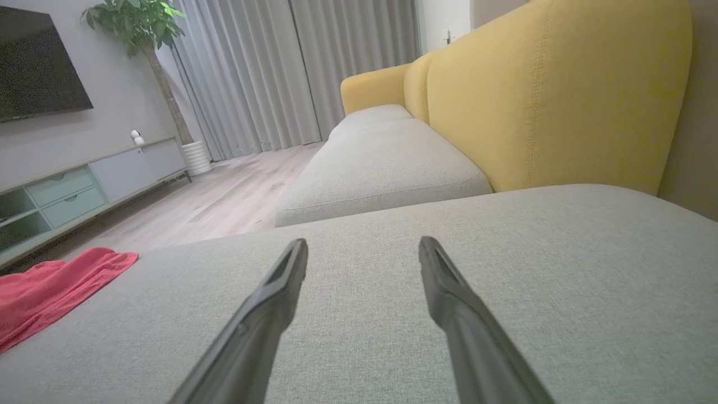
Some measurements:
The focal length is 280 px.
The distance from the camera to point (293, 139) is 383cm.
Along the camera's viewing axis, point (140, 179) is 234cm out.
The distance from the camera to point (559, 308) is 23cm.
